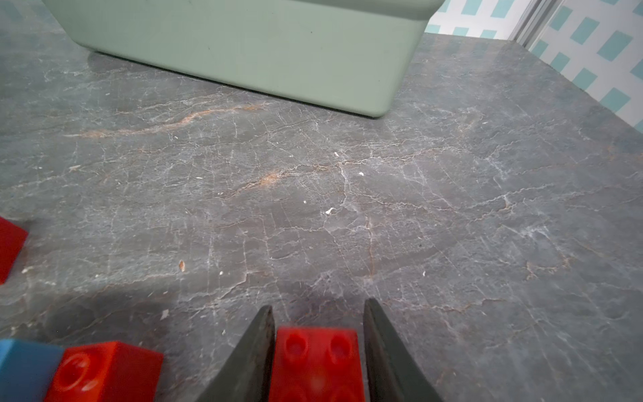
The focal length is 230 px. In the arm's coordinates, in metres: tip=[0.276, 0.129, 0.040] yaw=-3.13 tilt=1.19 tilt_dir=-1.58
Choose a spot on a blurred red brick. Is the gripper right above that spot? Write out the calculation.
Blurred red brick: at (314, 361)
Going straight down, the gripper lands at: (314, 340)
Offset right in the image ≈ -0.002 m
Offset up in the image ≈ -0.015 m
Image right, in the arm's axes = (cos(yaw), sin(yaw)) = (cos(-3.13), sin(-3.13)) = (-1.000, -0.012)
Image up, in the arm's axes = (-sin(yaw), cos(yaw)) = (0.012, -1.000)
Move = offset right * image right + offset up * image up = -0.002 * (-1.000, -0.012) + (-0.015) * (0.012, -1.000) = (0.002, 0.015) m
New position = tip + move = (0.276, 0.129) + (0.002, 0.015) = (0.278, 0.144) m
Length of the move = sqrt(0.002^2 + 0.015^2) = 0.015 m
Lined up (within 0.02 m)? 0.015 < 0.02, so yes
